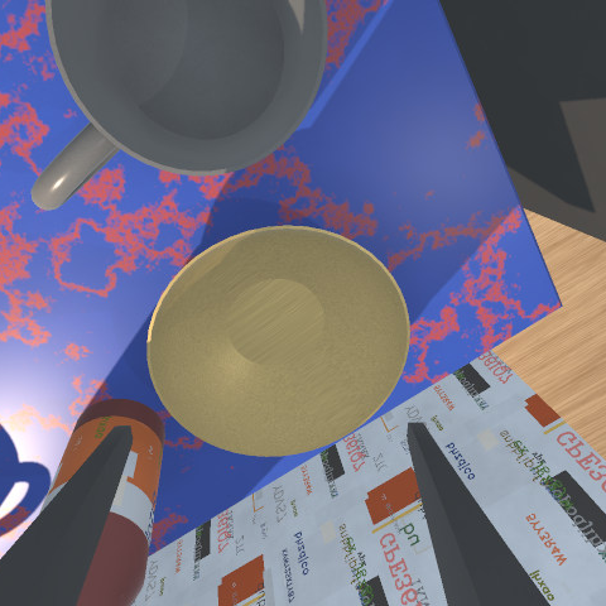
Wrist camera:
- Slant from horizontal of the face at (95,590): 66°
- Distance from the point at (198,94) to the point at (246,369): 133 millimeters
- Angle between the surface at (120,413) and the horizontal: 89°
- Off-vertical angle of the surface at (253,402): 54°
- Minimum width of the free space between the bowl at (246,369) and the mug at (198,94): 31 millimeters
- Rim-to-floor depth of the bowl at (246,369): 30 millimeters
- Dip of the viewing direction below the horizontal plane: 64°
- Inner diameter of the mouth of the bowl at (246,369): 118 millimeters
